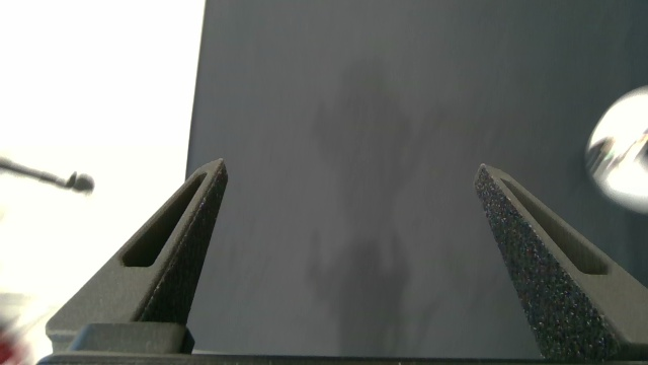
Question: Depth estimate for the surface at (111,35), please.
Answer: 55.0 cm

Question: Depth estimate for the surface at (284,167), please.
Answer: 47.2 cm

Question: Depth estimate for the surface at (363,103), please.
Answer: 47.2 cm

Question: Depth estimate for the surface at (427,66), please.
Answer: 47.0 cm

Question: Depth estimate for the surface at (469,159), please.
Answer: 44.5 cm

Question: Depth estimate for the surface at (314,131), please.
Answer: 47.5 cm

